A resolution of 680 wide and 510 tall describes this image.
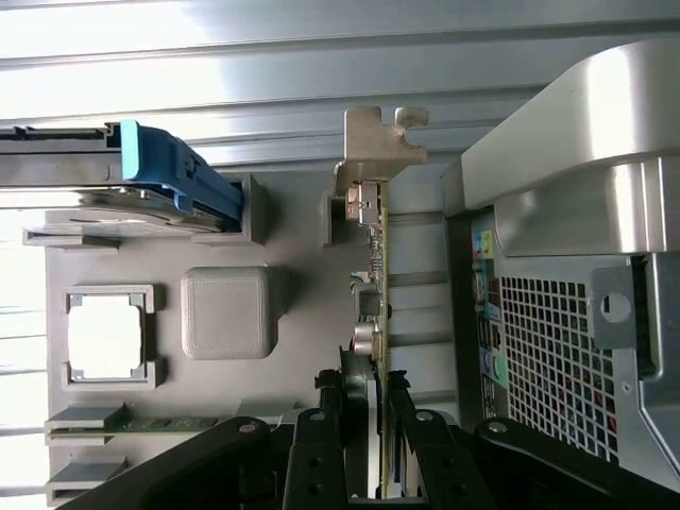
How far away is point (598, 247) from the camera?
131 mm

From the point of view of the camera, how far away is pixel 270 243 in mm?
271

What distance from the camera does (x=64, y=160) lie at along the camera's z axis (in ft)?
0.394

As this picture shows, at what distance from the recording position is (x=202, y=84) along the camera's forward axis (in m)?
0.277

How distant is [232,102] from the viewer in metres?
0.277

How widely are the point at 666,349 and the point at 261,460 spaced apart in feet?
0.395

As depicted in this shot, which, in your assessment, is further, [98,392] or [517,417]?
[98,392]

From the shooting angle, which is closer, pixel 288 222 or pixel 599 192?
pixel 599 192

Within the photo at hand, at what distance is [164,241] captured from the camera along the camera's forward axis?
0.882ft

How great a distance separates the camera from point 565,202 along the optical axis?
5.88 inches

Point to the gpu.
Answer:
(372,267)

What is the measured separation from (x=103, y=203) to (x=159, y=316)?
0.507 ft

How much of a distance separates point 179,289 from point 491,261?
7.55 inches

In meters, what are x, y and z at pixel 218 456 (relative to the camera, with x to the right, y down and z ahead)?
(-0.025, 0.041, 0.086)

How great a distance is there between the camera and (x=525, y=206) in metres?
0.199

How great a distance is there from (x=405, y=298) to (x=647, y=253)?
167 mm

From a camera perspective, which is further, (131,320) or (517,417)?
(131,320)

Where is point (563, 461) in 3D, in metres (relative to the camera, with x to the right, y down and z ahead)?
(0.046, 0.041, 0.084)
